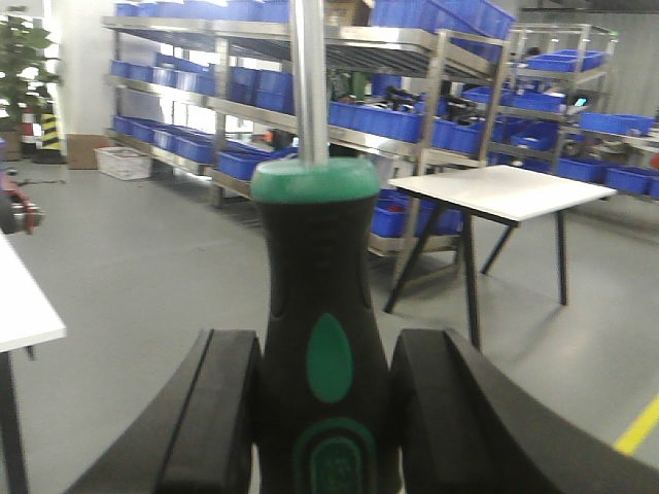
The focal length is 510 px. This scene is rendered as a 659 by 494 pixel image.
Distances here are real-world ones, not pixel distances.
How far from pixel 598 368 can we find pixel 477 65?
5.184 feet

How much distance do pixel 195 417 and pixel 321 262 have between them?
0.04 meters

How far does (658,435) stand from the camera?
193.6 centimetres

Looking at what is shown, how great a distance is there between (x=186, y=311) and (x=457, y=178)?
152.0cm

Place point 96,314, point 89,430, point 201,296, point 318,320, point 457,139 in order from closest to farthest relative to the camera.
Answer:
1. point 318,320
2. point 89,430
3. point 96,314
4. point 201,296
5. point 457,139

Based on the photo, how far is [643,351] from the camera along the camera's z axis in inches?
100.10

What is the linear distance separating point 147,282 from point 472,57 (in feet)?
6.68

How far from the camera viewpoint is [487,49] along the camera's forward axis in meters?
2.68

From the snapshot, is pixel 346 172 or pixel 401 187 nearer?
pixel 346 172

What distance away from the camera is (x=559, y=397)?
6.896 feet

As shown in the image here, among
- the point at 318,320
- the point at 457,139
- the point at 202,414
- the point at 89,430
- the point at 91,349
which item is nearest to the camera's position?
the point at 202,414

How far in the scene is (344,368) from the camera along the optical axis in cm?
10.2

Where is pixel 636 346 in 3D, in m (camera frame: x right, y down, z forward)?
(1.541, 0.575, 2.583)

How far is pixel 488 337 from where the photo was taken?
2.52 m

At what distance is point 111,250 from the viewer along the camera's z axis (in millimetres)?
3058

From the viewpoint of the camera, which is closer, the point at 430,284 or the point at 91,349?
the point at 91,349

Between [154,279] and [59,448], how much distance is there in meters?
1.24

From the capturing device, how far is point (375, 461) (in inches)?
3.98

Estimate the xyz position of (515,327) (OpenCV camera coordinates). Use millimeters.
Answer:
(959, 497, 2647)

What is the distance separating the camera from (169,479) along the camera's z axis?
69 millimetres

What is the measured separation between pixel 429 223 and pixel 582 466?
7.767 feet

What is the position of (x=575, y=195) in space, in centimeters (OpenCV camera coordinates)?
(121.8, -18.3, 255.0)

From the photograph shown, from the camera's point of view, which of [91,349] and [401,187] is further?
[401,187]
